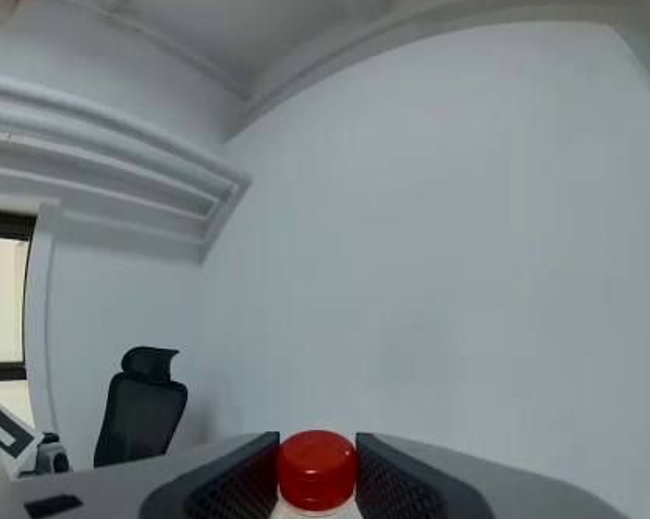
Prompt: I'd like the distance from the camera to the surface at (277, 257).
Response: 109.8cm

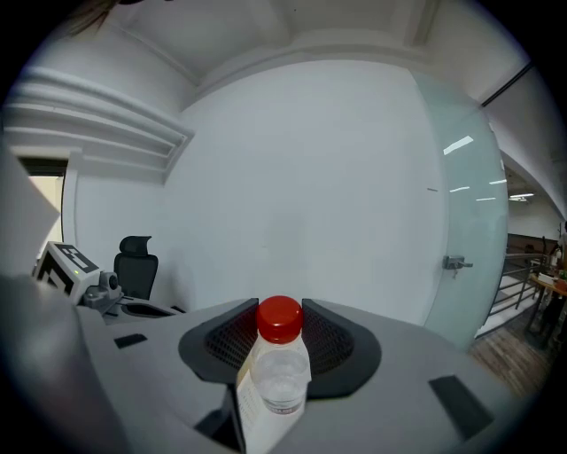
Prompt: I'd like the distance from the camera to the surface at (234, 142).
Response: 85.6cm

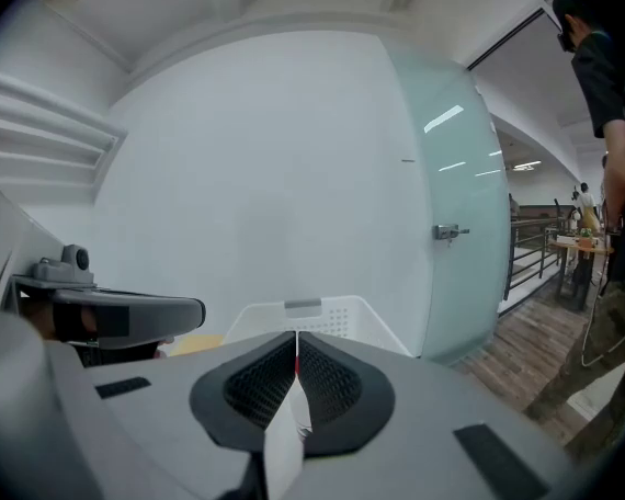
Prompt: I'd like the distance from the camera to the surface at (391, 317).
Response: 93.8cm

